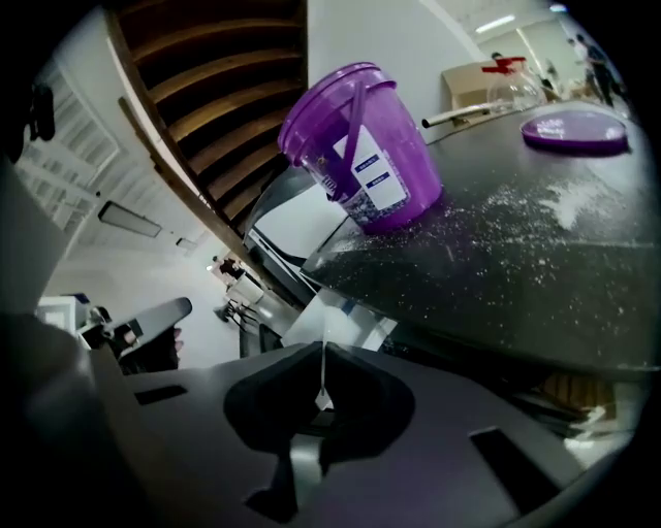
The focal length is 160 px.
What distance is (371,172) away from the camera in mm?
135

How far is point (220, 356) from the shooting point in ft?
5.81

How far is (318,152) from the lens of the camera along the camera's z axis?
13.4 cm

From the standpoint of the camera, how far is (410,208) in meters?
0.15

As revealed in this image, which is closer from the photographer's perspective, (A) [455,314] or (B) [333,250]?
(A) [455,314]

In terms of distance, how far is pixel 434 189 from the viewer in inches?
5.80

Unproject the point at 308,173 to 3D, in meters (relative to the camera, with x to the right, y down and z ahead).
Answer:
(-0.060, -0.302, 0.452)

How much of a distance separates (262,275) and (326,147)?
5.124 ft

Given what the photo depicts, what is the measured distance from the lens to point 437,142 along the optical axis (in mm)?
313

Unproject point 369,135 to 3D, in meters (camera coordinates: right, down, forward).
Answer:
(0.037, -0.117, 0.110)

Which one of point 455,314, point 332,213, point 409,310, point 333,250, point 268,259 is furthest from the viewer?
point 268,259

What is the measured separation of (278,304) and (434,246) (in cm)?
294.5

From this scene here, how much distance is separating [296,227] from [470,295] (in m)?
0.49

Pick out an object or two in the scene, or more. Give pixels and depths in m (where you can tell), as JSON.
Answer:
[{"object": "drawer", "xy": [346, 320]}, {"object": "tub", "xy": [362, 155], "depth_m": 0.124}]

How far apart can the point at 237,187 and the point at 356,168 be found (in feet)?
4.69

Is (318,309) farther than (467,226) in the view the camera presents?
Yes

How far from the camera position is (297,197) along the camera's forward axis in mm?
449

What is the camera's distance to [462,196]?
123 mm
